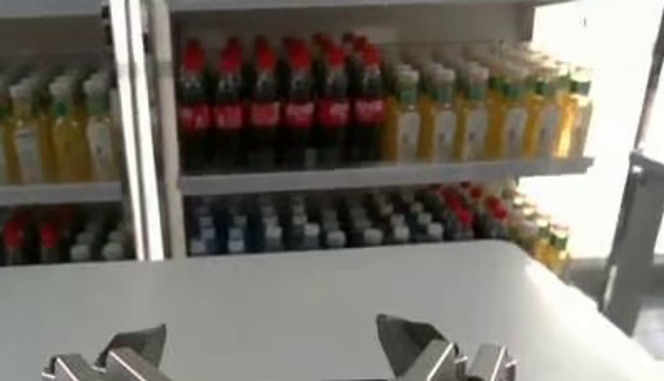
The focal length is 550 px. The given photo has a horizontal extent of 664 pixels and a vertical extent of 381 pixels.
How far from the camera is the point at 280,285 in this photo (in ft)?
1.771

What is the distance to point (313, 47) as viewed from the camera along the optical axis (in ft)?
3.495

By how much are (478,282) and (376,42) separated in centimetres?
69.9

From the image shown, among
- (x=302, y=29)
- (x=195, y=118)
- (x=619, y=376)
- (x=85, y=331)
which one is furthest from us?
(x=302, y=29)

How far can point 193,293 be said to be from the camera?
53.7 cm

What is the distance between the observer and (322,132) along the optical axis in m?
1.009

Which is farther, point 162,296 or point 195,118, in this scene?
point 195,118

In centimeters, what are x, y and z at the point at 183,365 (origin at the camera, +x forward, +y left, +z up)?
(43.9, 12.3, -14.5)

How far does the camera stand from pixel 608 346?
1.456 feet

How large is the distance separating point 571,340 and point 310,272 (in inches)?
9.34

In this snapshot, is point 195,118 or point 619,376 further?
point 195,118

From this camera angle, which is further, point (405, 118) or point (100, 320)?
point (405, 118)

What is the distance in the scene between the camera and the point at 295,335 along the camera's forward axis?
46.6cm

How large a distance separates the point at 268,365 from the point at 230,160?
23.31 inches

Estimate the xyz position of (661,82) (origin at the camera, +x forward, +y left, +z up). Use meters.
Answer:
(1.202, -0.651, 0.214)

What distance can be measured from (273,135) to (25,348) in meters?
0.593

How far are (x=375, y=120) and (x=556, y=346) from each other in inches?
24.51

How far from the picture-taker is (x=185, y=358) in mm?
446

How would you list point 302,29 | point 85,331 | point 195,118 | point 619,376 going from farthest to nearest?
point 302,29 > point 195,118 > point 85,331 > point 619,376

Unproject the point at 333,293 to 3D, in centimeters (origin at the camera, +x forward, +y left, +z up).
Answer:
(52.2, 0.0, -9.7)

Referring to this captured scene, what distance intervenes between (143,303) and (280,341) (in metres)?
0.157

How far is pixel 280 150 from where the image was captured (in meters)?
1.006

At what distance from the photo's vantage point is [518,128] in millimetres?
1053
